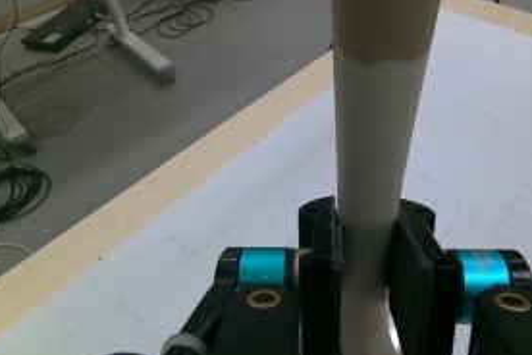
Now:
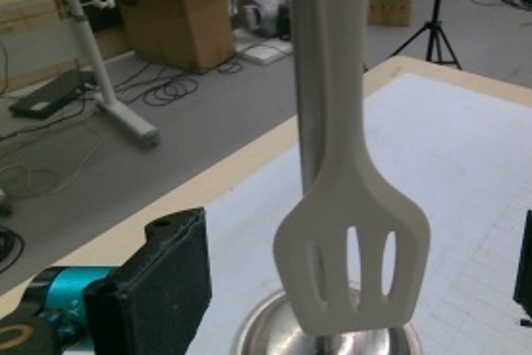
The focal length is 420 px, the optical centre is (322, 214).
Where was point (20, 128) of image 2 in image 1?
[35, 62]
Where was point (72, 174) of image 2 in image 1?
[91, 111]
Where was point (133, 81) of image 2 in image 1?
[145, 10]
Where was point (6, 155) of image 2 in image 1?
[24, 91]
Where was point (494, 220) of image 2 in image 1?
[527, 179]
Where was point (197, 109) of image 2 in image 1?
[213, 40]
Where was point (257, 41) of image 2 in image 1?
out of view
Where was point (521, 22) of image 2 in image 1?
out of view
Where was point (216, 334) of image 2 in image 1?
hidden
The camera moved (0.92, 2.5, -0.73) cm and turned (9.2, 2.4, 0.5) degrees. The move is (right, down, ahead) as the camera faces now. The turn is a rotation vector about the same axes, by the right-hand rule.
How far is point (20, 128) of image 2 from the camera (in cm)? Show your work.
In image 1: (35, 62)
Lens distortion: small
Without the rotation = (35, 62) rotated by (-9.2, -2.4, -0.5) degrees = (21, 134)
Disparity in y = 134 − 128 = 6 px, too small to triangulate
Depth ≈ 183.5 cm
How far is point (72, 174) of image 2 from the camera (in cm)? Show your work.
In image 1: (91, 111)
Lens distortion: small
Without the rotation = (91, 111) rotated by (-9.2, -2.4, -0.5) degrees = (73, 181)
Disparity in y = 181 − 174 = 7 px, too small to triangulate
Depth ≈ 158.8 cm
